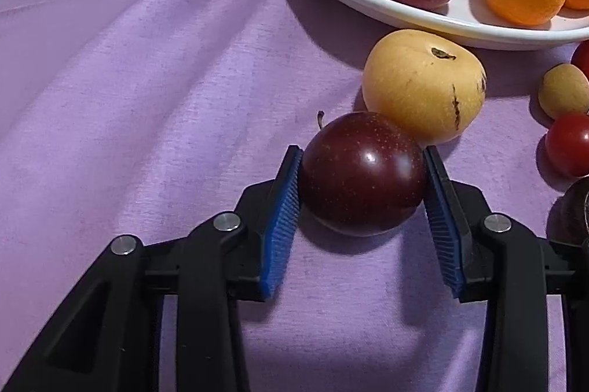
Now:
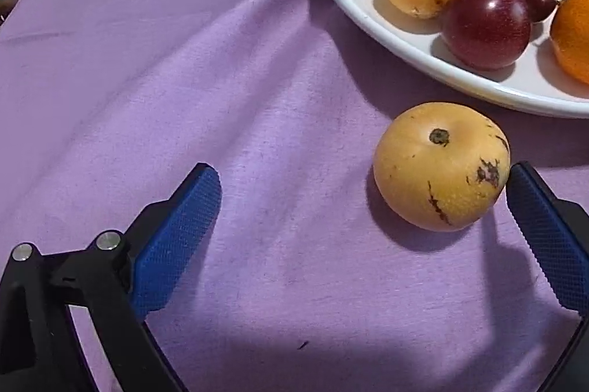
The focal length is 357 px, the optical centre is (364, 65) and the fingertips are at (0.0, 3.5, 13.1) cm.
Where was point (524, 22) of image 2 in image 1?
out of view
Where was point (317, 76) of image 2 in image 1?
[266, 19]
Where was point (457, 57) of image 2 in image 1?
out of view
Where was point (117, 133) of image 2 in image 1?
[82, 82]
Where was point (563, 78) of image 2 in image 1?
[493, 18]
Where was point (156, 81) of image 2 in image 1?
[118, 32]
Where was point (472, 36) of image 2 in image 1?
out of view
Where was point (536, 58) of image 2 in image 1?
[468, 2]
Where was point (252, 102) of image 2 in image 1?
[206, 48]
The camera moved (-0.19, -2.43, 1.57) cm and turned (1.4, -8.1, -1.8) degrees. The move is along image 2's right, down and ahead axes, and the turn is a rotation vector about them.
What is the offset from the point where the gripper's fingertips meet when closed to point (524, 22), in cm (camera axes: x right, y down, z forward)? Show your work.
Match in image 1: out of view, so can't triangulate
Depth by eye ~ 14.2 cm
Right of the camera ~ 6.9 cm
Down from the camera ~ -1.8 cm
Offset = (right, down, depth) - fingertips = (6.9, -1.8, 14.2) - (0.0, 3.5, 13.1) = (6.9, -5.3, 1.1) cm
Between the fingers? no
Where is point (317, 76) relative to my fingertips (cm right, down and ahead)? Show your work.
Match in image 1: (266, 19)
Lens distortion: small
Without the rotation = (266, 19) rotated by (-1.4, 8.1, 1.8) degrees = (320, 27)
Disparity in y = 27 - 76 = -49 px
Pixels from centre = 27 - 65 = -38 px
Depth = (focal length * move down - pixels from centre * move ahead) / disparity = (357 * (-2.43) - (-38) * 1.57) / (-49) = (-867.51 - (-59.66)) / (-49) = -807.85 / (-49) = 16.5 cm
Right of the camera = (x - centre x) * depth / focal length = (317 - 364) * 16.5 / 357 = -2.2 cm
Down from the camera = (y - centre y) * depth / focal length = (76 - 65) * 16.5 / 357 = 0.5 cm
Offset = (right, down, depth) - fingertips = (-2.2, 0.5, 16.5) - (0.0, 3.5, 13.1) = (-2.2, -3.0, 3.4) cm
Between the fingers? no
